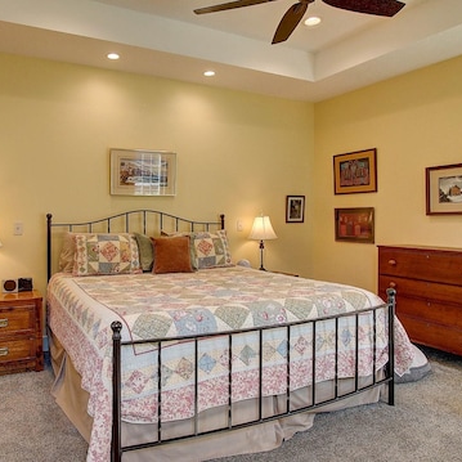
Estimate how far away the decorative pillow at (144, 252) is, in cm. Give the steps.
Edges: (140, 233), (150, 271)
Actual size ≈ 37.4 cm
Apparent size = √((150 - 140)² + (271 - 233)²) = 39 px
Focal length ≈ 430 px
Depth = focal length × actual size / apparent size = 430 × 37.4 / 39 = 412.4 cm
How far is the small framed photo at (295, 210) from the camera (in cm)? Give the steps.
Edges: (295, 195), (295, 223)
Actual size ≈ 36.3 cm
Apparent size = 223 - 195 = 28 px
Depth = focal length × actual size / apparent size = 430 × 36.3 / 28 = 557.5 cm
